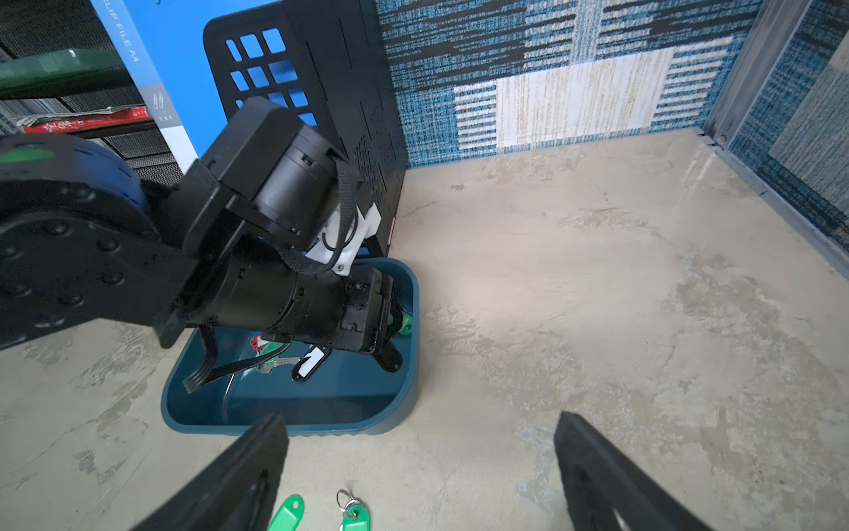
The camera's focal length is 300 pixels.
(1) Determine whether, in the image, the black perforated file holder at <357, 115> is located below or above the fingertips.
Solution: Above
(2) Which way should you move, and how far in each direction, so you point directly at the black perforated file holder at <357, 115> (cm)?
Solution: Left 7.4 cm / up 7.6 cm
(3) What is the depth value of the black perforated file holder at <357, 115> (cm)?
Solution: 34.6 cm
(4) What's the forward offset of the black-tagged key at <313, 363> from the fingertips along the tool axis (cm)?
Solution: 19.1 cm
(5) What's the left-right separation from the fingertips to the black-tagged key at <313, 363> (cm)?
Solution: Left 12.2 cm
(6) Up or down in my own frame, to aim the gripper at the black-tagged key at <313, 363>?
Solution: Down
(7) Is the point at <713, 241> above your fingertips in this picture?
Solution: Yes
